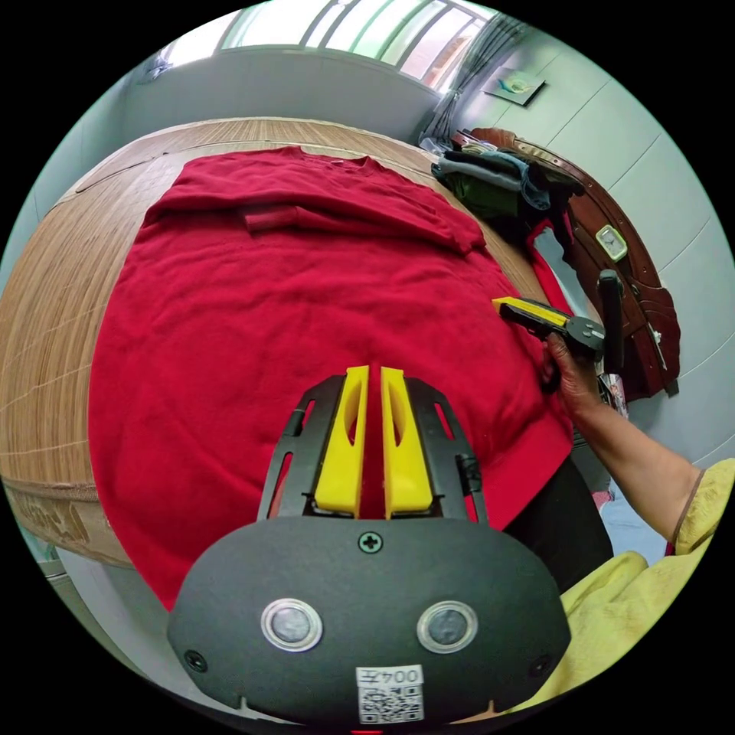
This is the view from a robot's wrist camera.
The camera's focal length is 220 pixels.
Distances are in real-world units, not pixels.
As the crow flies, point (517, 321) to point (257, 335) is 14.6 inches.
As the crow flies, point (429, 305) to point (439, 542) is 10.4 inches.
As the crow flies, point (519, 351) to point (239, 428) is 15.7 inches.
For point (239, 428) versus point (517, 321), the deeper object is point (517, 321).
